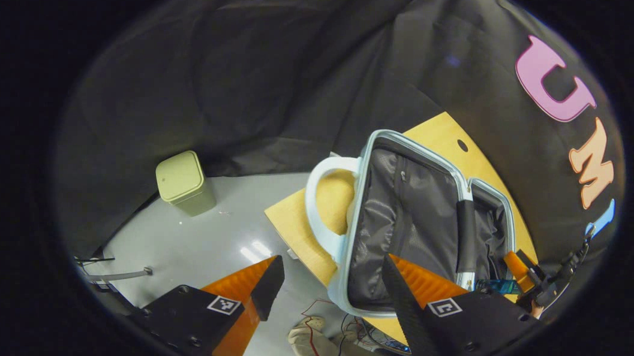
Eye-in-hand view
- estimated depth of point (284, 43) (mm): 396
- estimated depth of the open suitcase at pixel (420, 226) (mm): 249
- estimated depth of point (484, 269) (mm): 267
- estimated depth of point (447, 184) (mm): 302
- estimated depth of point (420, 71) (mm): 573
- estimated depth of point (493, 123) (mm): 448
